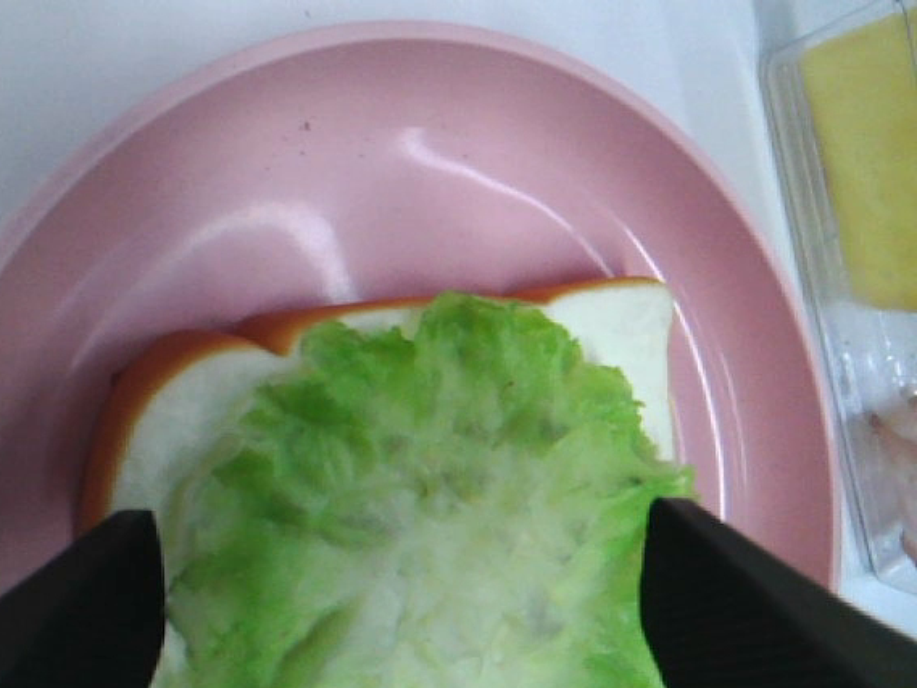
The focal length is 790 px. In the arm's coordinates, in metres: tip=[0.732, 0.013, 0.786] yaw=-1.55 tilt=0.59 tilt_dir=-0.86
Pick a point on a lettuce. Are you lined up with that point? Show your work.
Lettuce: at (418, 564)
Where the gripper would land: (325, 523)
Error right in the image: about 0.020 m
Error up in the image: about -0.010 m
Image right, in the arm's axes = (cos(yaw), sin(yaw)) = (cos(-1.55), sin(-1.55)) = (0.021, -1.000)
Image up, in the arm's axes = (-sin(yaw), cos(yaw)) = (1.000, 0.021)
Move = error right * image right + error up * image up = 0.020 * (0.021, -1.000) + (-0.010) * (1.000, 0.021) = (-0.010, -0.020) m
Target = tip + move = (0.732, 0.013) + (-0.010, -0.020) = (0.722, -0.007) m
Distance to move = sqrt((-0.010)^2 + (-0.020)^2) = 0.022 m
Lined up (within 0.02 m)? 0.022 >= 0.02, so no
